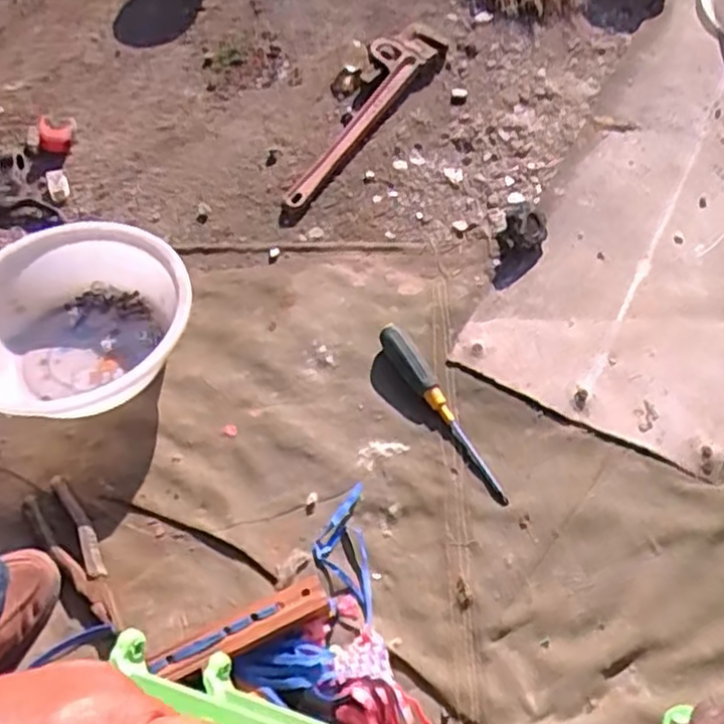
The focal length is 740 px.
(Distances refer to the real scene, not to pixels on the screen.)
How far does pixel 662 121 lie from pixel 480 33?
288 mm

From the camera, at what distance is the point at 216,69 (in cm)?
109.8

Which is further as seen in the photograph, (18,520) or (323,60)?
(323,60)

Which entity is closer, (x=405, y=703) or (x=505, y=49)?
(x=405, y=703)

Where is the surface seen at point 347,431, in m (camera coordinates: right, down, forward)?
(-0.015, 0.074, 0.784)

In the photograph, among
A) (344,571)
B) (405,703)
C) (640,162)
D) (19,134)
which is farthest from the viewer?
(19,134)

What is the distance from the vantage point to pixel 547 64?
1.03 meters

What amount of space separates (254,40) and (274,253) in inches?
15.16

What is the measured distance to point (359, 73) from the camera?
3.388 feet

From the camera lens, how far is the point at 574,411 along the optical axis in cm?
77.3

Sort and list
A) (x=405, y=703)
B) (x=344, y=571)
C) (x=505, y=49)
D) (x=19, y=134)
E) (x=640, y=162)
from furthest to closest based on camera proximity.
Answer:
1. (x=19, y=134)
2. (x=505, y=49)
3. (x=640, y=162)
4. (x=344, y=571)
5. (x=405, y=703)

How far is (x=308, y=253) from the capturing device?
3.056 feet

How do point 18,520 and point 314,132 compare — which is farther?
point 314,132

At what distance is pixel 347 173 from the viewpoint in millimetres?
976

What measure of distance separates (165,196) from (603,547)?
2.366 feet

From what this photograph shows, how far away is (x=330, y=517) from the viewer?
2.398 feet

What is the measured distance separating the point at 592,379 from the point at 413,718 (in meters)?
0.38

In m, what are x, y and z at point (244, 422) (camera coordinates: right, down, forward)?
(-0.127, 0.066, 0.802)

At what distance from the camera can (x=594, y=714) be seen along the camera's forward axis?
0.63 meters

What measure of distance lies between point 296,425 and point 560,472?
0.28 meters

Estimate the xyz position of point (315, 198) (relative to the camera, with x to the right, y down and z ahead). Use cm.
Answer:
(-6.1, -21.3, 96.9)

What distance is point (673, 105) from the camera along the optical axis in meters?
0.97

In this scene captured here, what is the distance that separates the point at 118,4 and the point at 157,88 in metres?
0.34
